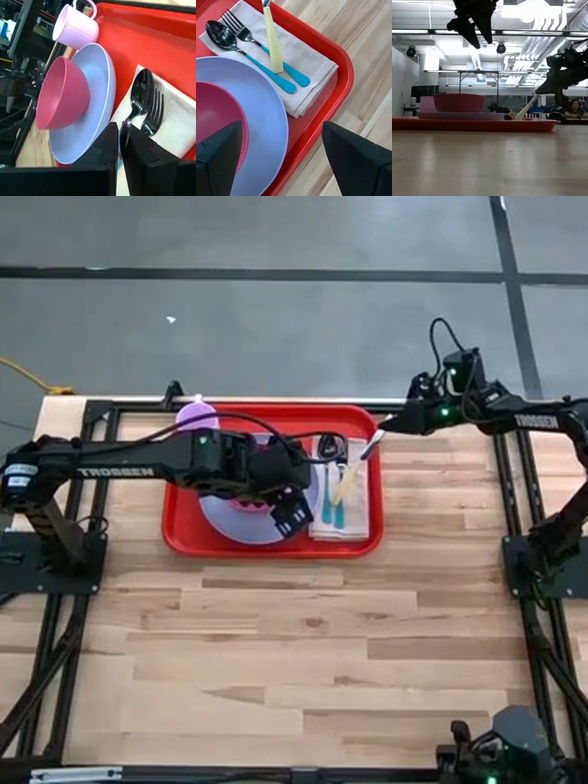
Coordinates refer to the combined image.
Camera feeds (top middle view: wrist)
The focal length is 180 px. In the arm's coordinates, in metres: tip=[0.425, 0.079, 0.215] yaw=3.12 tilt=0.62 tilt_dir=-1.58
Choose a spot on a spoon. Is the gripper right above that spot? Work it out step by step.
Spoon: at (220, 34)
Spot straight below the gripper: (277, 142)
Error right in the picture ≈ -0.101 m
Error up in the picture ≈ 0.190 m
Picture right, in the arm's axes = (cos(yaw), sin(yaw)) = (cos(3.12), sin(3.12)) = (-1.000, 0.022)
Picture up, in the arm's axes = (-sin(yaw), cos(yaw)) = (-0.022, -1.000)
Move = error right × picture right + error up × picture up = -0.101 × (-1.000, 0.022) + 0.190 × (-0.022, -1.000) = (0.097, -0.192) m
Target = tip + move = (0.425, 0.079) + (0.097, -0.192) = (0.522, -0.113) m
Length of the move = √(0.097² + (-0.192)²) = 0.215 m
Lined up (within 0.02 m)? 0.215 ≥ 0.02, so no
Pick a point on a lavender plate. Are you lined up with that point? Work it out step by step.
Lavender plate: at (265, 103)
Spot straight below the gripper: (277, 142)
Error right in the picture ≈ -0.019 m
Error up in the picture ≈ 0.067 m
Picture right, in the arm's axes = (cos(yaw), sin(yaw)) = (cos(3.12), sin(3.12)) = (-1.000, 0.022)
Picture up, in the arm's axes = (-sin(yaw), cos(yaw)) = (-0.022, -1.000)
Move = error right × picture right + error up × picture up = -0.019 × (-1.000, 0.022) + 0.067 × (-0.022, -1.000) = (0.018, -0.067) m
Target = tip + move = (0.425, 0.079) + (0.018, -0.067) = (0.443, 0.012) m
Length of the move = √(0.018² + (-0.067)²) = 0.069 m
Lined up (within 0.02 m)? 0.069 ≥ 0.02, so no
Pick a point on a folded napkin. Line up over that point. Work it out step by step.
Folded napkin: at (317, 65)
Spot straight below the gripper: (277, 142)
Error right in the picture ≈ 0.074 m
Error up in the picture ≈ 0.136 m
Picture right, in the arm's axes = (cos(yaw), sin(yaw)) = (cos(3.12), sin(3.12)) = (-1.000, 0.022)
Picture up, in the arm's axes = (-sin(yaw), cos(yaw)) = (-0.022, -1.000)
Move = error right × picture right + error up × picture up = 0.074 × (-1.000, 0.022) + 0.136 × (-0.022, -1.000) = (-0.077, -0.134) m
Target = tip + move = (0.425, 0.079) + (-0.077, -0.134) = (0.348, -0.055) m
Length of the move = √((-0.077)² + (-0.134)²) = 0.155 m
Lined up before the move (within 0.02 m)? 0.155 ≥ 0.02, so no
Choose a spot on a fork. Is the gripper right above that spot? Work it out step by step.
Fork: at (236, 24)
Spot straight below the gripper: (277, 142)
Error right in the picture ≈ -0.076 m
Error up in the picture ≈ 0.218 m
Picture right, in the arm's axes = (cos(yaw), sin(yaw)) = (cos(3.12), sin(3.12)) = (-1.000, 0.022)
Picture up, in the arm's axes = (-sin(yaw), cos(yaw)) = (-0.022, -1.000)
Move = error right × picture right + error up × picture up = -0.076 × (-1.000, 0.022) + 0.218 × (-0.022, -1.000) = (0.071, -0.220) m
Target = tip + move = (0.425, 0.079) + (0.071, -0.220) = (0.496, -0.141) m
Length of the move = √(0.071² + (-0.220)²) = 0.231 m
Lined up (within 0.02 m)? 0.231 ≥ 0.02, so no
